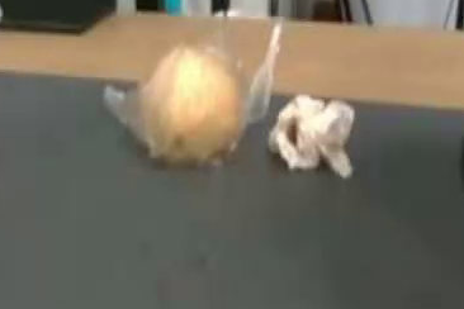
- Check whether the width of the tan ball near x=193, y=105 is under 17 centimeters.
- Yes.
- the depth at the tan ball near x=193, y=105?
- 44.4 centimeters.
